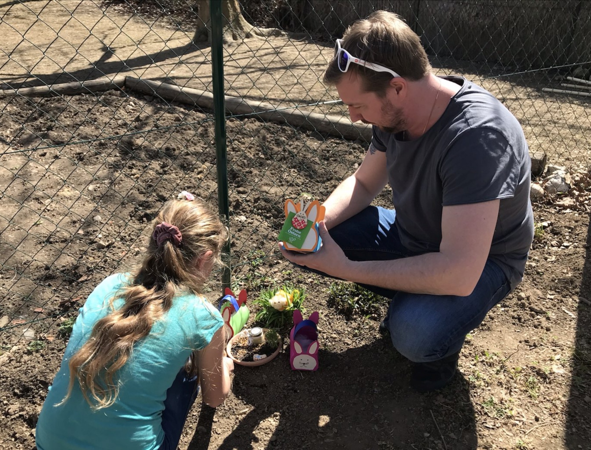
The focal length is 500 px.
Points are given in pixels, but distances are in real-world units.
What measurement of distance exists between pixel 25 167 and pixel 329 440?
8.79ft

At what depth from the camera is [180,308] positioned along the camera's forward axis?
152 cm

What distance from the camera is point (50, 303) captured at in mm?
2500

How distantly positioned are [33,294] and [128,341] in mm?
1401

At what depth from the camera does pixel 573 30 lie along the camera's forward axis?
6441 mm

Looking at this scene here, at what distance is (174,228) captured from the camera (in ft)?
4.93

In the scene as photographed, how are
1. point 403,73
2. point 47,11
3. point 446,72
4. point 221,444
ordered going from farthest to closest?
point 47,11
point 446,72
point 221,444
point 403,73

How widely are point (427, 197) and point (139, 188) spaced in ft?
6.99

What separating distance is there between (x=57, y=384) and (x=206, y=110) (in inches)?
122

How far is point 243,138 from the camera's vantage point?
153 inches

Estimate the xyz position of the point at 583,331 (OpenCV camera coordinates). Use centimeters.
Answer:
(139, 51, 244)

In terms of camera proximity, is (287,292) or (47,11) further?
(47,11)

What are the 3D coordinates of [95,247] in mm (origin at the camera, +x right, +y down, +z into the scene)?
(-1135, 126, 2855)

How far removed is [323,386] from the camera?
218 cm

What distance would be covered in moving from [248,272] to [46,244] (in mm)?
1148

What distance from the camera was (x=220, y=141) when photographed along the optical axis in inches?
85.1

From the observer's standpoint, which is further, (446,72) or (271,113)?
(446,72)

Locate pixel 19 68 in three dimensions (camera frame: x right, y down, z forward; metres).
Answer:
(-2.75, -1.57, 5.03)

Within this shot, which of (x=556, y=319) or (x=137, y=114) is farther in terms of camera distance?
(x=137, y=114)

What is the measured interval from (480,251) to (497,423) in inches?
31.9

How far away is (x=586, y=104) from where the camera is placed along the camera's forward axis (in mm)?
5371

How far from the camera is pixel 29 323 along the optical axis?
2.38m

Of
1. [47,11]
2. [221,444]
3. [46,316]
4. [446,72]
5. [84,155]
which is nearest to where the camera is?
[221,444]
